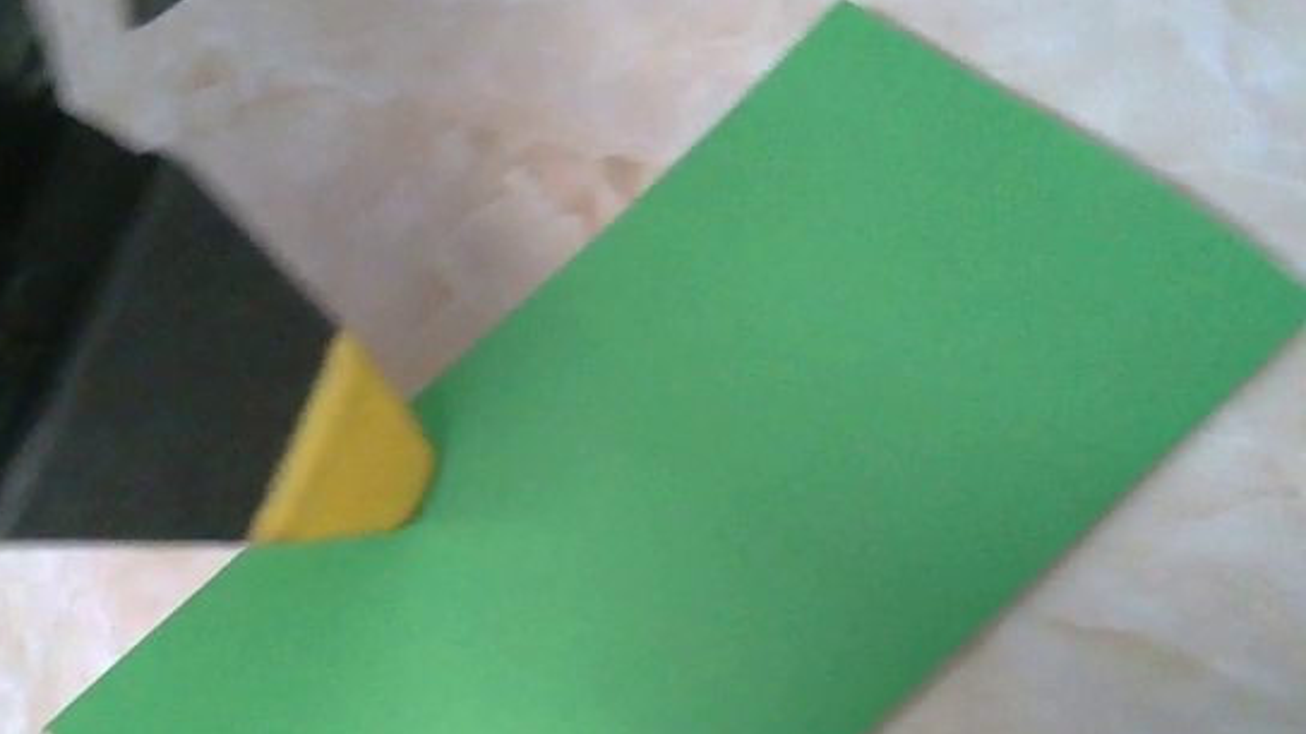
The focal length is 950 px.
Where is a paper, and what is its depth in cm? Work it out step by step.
Pixel: (779, 468)
Edge pixels: (505, 321), (874, 725)
Span in the image = √((874 - 505)² + (725 - 321)²) = 547 px
Actual span ≈ 10.5 cm
Distance from the camera = focal length × actual span / span in the image = 950 × 10.5 / 547 = 18.2 cm
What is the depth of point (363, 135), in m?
0.231
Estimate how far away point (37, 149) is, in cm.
12.7
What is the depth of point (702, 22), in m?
0.202
